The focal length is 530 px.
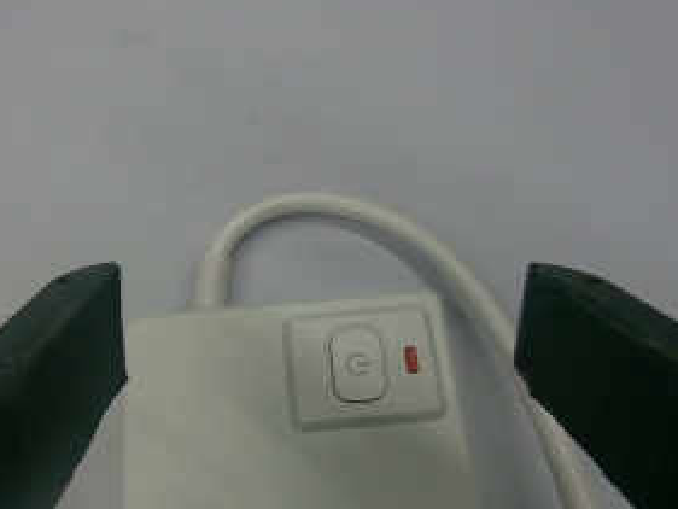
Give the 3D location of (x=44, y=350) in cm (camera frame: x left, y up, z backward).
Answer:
(4.0, -1.3, -6.6)

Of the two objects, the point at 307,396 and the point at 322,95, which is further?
the point at 322,95

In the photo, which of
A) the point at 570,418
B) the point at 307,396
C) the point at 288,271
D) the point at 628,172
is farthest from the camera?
the point at 628,172

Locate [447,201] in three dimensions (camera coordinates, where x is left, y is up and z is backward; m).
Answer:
(-0.035, 0.017, -0.179)

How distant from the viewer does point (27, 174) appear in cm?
17.1

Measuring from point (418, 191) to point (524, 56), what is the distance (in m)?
0.069

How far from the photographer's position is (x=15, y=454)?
6.2 centimetres

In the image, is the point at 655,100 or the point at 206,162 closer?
the point at 206,162

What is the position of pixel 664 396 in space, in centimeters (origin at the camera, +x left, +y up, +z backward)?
(-4.0, -1.8, -7.0)

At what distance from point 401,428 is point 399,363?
0.015 meters

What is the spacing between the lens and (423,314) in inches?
5.43

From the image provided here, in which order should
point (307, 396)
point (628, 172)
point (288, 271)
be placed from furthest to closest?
point (628, 172)
point (288, 271)
point (307, 396)

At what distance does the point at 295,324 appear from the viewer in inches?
5.32

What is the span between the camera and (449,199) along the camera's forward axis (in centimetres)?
17.9

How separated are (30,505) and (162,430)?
6.3cm

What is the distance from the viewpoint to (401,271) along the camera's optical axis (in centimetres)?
16.9

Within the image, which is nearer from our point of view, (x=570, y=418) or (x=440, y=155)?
(x=570, y=418)

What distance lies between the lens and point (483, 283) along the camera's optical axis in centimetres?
15.6

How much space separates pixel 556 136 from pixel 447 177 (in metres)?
0.041

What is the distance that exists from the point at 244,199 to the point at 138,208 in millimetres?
36

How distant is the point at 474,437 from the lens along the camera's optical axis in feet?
0.509

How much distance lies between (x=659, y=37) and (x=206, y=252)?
182mm

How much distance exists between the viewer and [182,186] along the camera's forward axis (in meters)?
0.173
